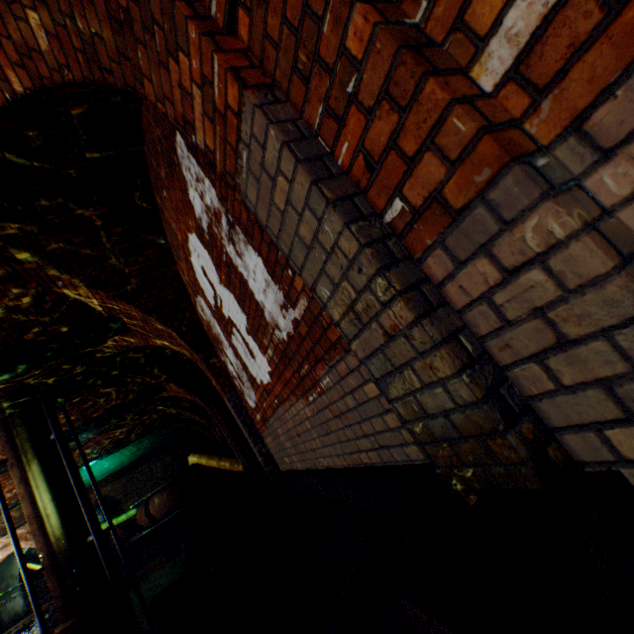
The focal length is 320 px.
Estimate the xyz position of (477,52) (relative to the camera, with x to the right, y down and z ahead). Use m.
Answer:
(0.38, -0.62, 0.74)

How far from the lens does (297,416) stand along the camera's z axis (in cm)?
307

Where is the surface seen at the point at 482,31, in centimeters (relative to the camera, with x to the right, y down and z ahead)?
(38, -65, 72)

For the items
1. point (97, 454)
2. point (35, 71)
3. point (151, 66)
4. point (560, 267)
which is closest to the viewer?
point (560, 267)

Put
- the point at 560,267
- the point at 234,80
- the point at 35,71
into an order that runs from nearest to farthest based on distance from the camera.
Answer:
the point at 560,267 < the point at 234,80 < the point at 35,71

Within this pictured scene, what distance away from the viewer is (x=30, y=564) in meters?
24.0

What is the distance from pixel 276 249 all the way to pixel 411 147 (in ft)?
3.99

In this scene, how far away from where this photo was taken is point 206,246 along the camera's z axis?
10.6 ft

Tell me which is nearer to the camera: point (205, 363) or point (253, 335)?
point (253, 335)

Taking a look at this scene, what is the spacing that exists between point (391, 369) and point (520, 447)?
1.40 ft

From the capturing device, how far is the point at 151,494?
11.8 meters

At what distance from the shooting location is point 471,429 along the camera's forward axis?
93cm

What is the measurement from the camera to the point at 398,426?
63.6 inches

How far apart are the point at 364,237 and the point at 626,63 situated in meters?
0.63

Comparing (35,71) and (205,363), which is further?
(205,363)

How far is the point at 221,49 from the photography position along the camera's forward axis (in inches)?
46.3

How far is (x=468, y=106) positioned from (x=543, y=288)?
1.41 feet

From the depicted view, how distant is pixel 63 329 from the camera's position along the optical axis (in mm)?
5125

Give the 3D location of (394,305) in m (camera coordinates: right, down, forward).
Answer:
(0.24, -0.03, 0.97)

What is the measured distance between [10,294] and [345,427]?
4896 mm

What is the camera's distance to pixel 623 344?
612 mm

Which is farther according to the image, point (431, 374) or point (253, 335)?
point (253, 335)

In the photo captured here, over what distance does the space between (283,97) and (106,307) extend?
5245 mm
